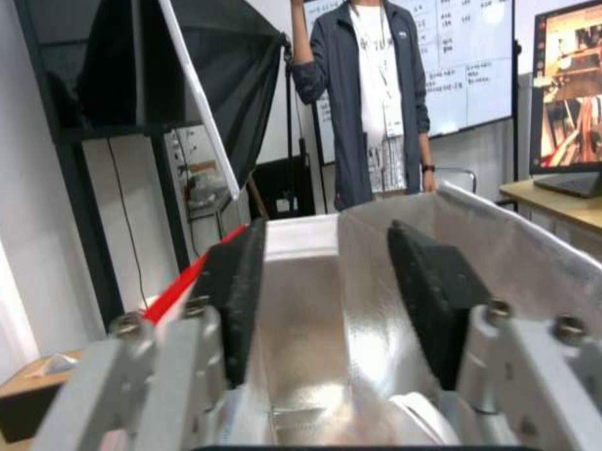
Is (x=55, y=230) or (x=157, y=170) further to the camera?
(x=157, y=170)

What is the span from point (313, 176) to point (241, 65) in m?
1.704

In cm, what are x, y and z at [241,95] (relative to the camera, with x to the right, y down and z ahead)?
(-21.5, -35.1, 114.0)

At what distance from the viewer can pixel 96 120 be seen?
2.562ft

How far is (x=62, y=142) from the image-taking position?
0.709 metres

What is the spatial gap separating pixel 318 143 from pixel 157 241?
1.560m

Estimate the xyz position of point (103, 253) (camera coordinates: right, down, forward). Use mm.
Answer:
(-504, 54, 802)

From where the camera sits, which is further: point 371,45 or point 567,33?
point 371,45

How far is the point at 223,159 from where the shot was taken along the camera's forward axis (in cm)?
110.2

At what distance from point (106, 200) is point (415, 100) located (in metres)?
1.220

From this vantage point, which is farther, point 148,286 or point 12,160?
point 148,286

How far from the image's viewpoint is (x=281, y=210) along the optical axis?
2821 mm

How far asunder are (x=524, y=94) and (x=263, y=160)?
219.8 cm

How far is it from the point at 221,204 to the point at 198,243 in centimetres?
25.6

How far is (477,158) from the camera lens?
2902 mm

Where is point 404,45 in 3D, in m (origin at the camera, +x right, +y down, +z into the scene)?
(0.416, -0.544, 1.268)

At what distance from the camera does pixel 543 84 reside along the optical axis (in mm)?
842

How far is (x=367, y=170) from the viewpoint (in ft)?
4.292

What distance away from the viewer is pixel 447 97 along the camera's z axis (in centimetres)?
253.3

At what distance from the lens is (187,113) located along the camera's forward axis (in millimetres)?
1265

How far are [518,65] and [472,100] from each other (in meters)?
0.420
